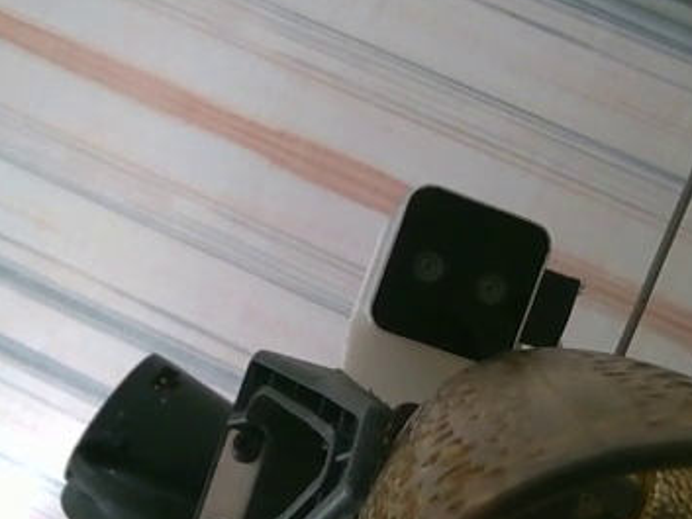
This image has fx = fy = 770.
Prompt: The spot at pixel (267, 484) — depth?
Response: 186 millimeters

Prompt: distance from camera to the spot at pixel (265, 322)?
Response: 748 millimeters

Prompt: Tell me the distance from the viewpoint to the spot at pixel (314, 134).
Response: 743 millimeters

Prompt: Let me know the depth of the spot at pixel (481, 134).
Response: 724 millimeters

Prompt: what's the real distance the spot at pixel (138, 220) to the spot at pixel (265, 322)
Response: 161 millimeters

